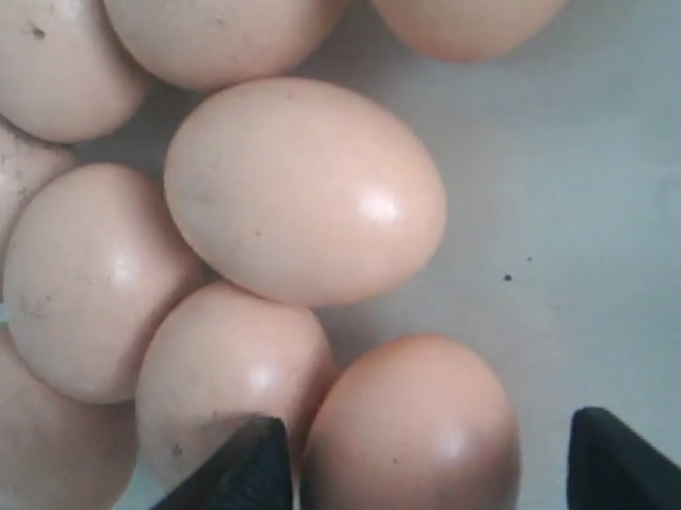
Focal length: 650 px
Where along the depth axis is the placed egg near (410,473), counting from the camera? 10.4cm.
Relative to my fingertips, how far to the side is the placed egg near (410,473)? 0.3cm left.
